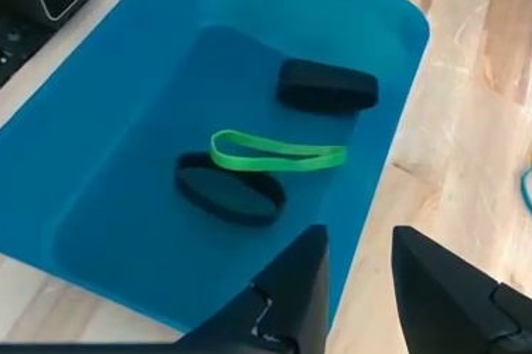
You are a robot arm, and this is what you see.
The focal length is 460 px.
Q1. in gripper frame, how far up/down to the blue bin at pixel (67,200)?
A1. down by 28 mm

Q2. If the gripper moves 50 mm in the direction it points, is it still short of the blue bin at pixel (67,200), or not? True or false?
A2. true

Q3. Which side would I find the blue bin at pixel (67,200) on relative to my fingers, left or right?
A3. left

